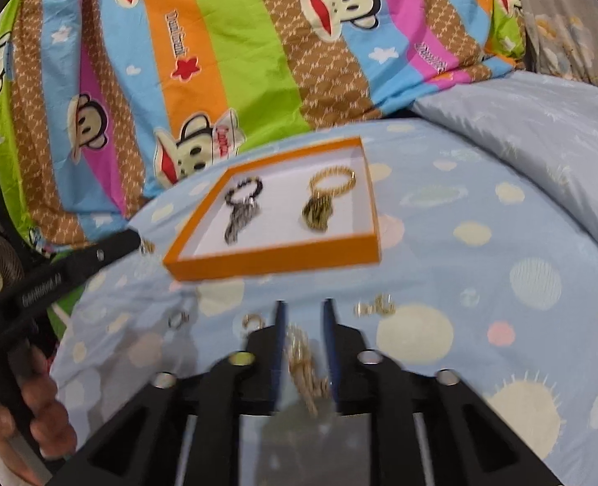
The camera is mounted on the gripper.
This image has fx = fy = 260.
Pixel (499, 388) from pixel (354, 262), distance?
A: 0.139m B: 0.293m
A
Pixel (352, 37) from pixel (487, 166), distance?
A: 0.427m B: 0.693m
A
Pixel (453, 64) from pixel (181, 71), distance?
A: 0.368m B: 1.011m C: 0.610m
C
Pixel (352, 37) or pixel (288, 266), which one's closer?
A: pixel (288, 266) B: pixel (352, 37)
A
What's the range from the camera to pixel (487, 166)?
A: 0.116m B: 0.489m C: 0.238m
C
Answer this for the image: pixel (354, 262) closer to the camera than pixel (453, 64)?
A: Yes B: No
A
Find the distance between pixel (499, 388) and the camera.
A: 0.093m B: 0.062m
A
